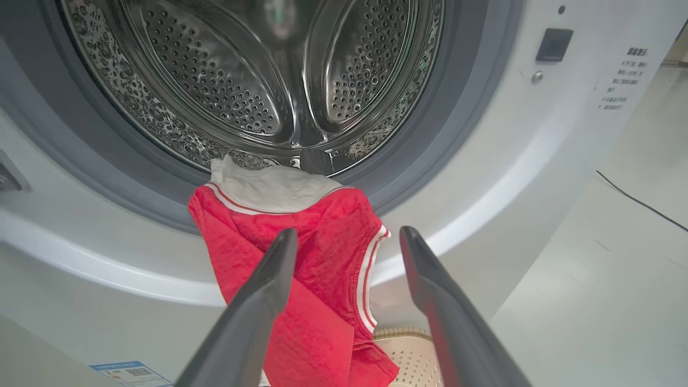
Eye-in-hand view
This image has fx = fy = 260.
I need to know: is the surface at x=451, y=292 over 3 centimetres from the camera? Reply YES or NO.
YES.
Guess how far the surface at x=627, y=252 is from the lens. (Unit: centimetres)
~61.1 centimetres.
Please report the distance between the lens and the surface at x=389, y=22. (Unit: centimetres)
~40.6 centimetres.
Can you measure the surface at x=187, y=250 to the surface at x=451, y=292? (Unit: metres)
~0.231 metres.
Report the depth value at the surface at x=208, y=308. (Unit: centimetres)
~25.1 centimetres.
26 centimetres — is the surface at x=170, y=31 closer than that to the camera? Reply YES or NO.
NO.
